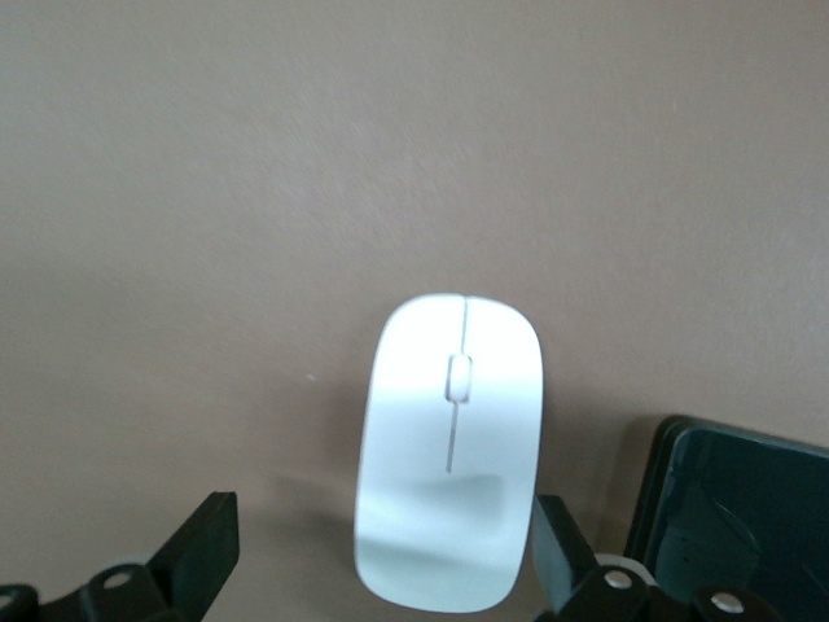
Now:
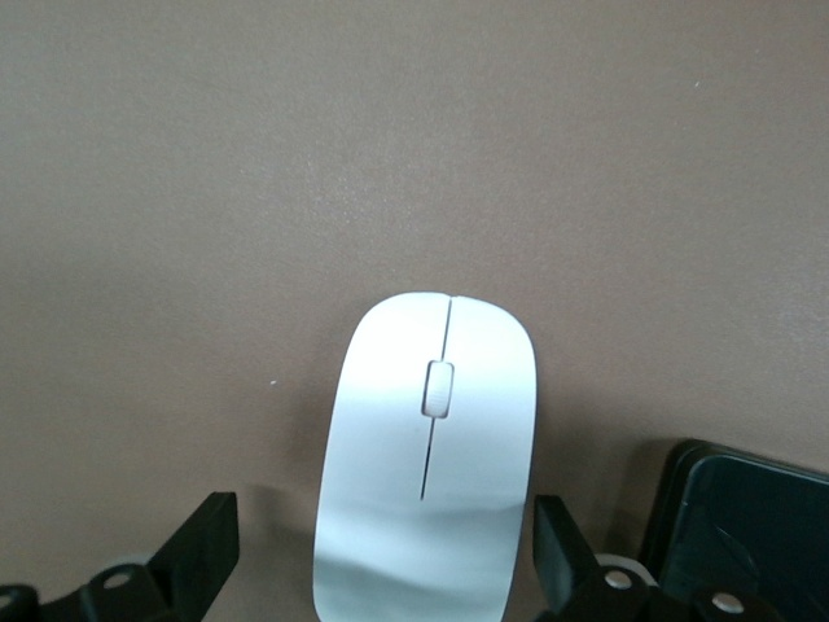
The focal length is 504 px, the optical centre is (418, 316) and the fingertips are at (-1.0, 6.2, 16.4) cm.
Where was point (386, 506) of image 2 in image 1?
[417, 482]
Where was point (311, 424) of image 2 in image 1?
[346, 412]
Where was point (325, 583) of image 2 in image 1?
[367, 557]
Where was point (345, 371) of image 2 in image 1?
[377, 365]
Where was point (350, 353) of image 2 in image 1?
[381, 349]
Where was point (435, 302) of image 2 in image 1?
[453, 303]
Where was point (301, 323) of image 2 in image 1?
[333, 324]
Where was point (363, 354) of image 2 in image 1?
[393, 350]
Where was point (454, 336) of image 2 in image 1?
[471, 332]
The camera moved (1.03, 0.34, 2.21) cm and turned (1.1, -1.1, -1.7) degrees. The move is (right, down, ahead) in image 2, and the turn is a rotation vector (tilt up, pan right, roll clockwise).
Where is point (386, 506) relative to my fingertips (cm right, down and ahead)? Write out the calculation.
In image 1: (417, 482)
Lens distortion: small
With the camera's turn undone = (417, 482) rotated by (-1.1, 1.1, 1.7) degrees = (422, 493)
Parallax in x = 422 − 386 = 36 px
Pixels from centre = 422 − 418 = 4 px
Depth = (focal length × move right − pixels from centre × move ahead) / parallax = (504 × 1.03 − 4 × 2.21) / 36 = (519.12 − 8.84) / 36 = 510.28 / 36 = 14.2 cm
Right of the camera = (x − centre x) × depth / focal length = (386 − 418) × 14.2 / 504 = -0.9 cm
Down from the camera = (y − centre y) × depth / focal length = (506 − 316) × 14.2 / 504 = 5.4 cm
Offset = (right, down, depth) − fingertips = (-0.9, 5.4, 14.2) − (-1.0, 6.2, 16.4) = (0.1, -0.8, -2.2) cm
Would closing now pinch that exact spot? maybe
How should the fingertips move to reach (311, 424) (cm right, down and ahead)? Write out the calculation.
In image 1: (346, 412)
Lens distortion: small
With the camera's turn undone = (346, 412) rotated by (-1.1, 1.1, 1.7) degrees = (353, 420)
Parallax in x = 353 − 311 = 42 px
Pixels from centre = 353 − 418 = -65 px
Depth = (focal length × move right − pixels from centre × move ahead) / parallax = (504 × 1.03 − (-65) × 2.21) / 42 = (519.12 − (-143.65)) / 42 = 662.77 / 42 = 15.8 cm
Right of the camera = (x − centre x) × depth / focal length = (311 − 418) × 15.8 / 504 = -3.4 cm
Down from the camera = (y − centre y) × depth / focal length = (424 − 316) × 15.8 / 504 = 3.4 cm
Offset = (right, down, depth) − fingertips = (-3.4, 3.4, 15.8) − (-1.0, 6.2, 16.4) = (-2.4, -2.8, -0.6) cm
Would closing now pinch that exact spot? no
